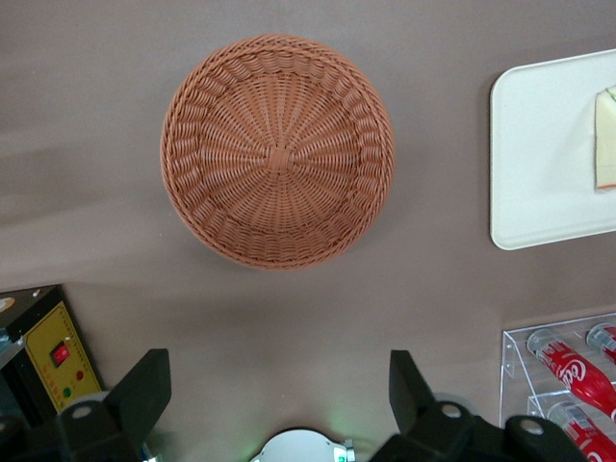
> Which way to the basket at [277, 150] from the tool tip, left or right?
left
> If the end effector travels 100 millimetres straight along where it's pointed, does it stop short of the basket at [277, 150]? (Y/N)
Y
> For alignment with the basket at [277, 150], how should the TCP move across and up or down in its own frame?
30 millimetres to the left, 109 millimetres up
